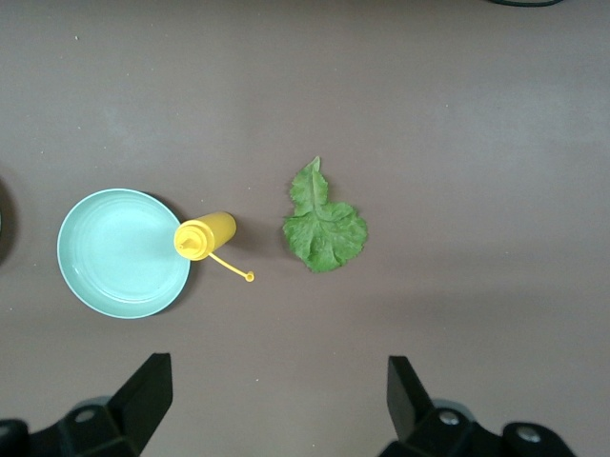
1. Does nudging the yellow squeeze bottle at pixel 197,237 on its right side, as the camera sees it, move it closer or farther, relative to the green lettuce leaf?
[A] farther
[B] closer
A
2. A vertical partition drawn in the image halfway between the yellow squeeze bottle at pixel 197,237 and the green lettuce leaf splits the picture in two. Which part holds the green lettuce leaf: right or left?
[A] right
[B] left
A
